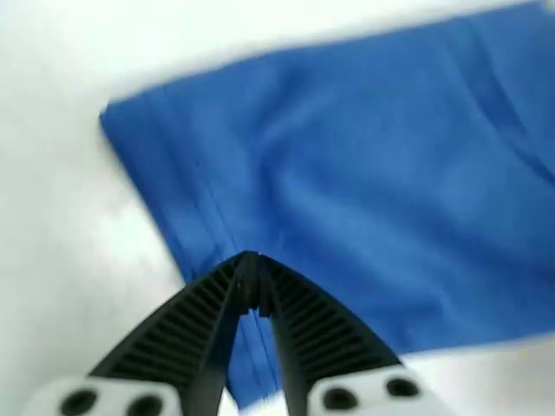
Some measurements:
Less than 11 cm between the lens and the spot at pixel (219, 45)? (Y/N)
N
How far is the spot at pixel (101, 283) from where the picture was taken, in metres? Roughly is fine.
0.18
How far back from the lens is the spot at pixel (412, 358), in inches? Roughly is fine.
8
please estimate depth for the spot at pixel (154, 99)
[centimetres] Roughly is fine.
15
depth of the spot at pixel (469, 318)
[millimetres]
192
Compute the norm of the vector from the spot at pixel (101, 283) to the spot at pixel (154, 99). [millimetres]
92
